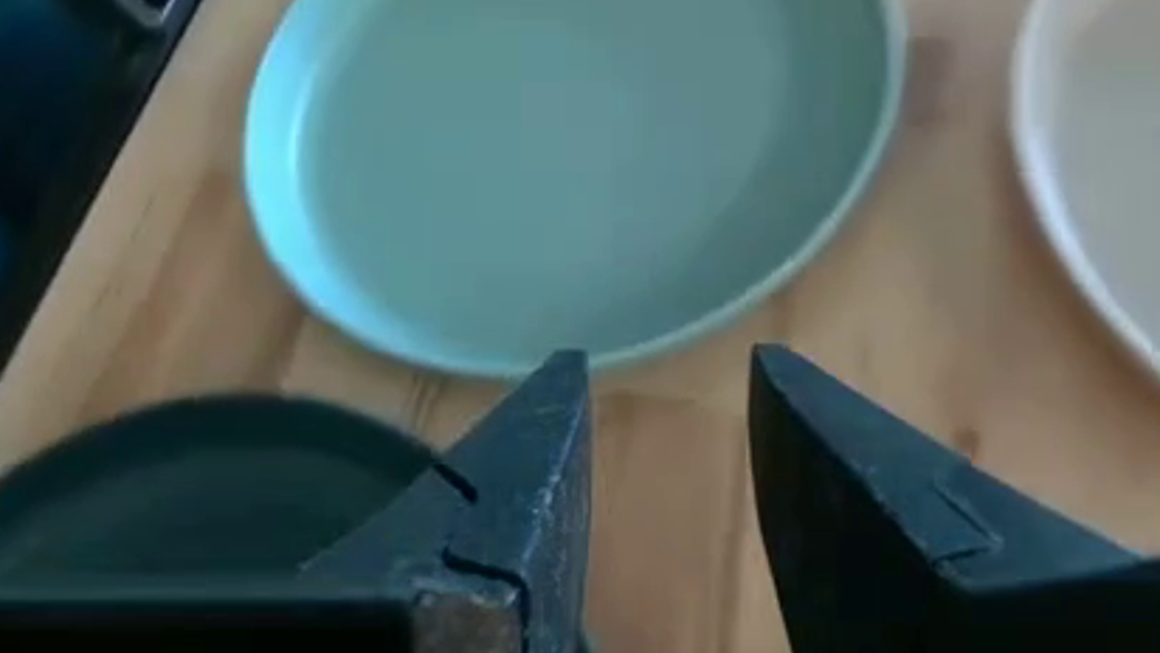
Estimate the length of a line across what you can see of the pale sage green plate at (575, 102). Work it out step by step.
True size ~ 18.4 cm
Edge pixels: (253, 213), (894, 0)
Size in the image = sqrt((894 - 253)**2 + (213 - 0)**2) = 675 px
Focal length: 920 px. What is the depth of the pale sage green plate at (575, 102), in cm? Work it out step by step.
Distance from the camera = focal length * true size / size in the image = 920 * 18.4 / 675 = 25.1 cm
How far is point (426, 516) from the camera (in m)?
0.065
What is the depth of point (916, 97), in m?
0.249
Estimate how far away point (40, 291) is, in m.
0.284
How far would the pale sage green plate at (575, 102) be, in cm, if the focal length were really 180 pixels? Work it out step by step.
Distance from the camera = focal length * true size / size in the image = 180 * 18.4 / 675 = 4.9 cm
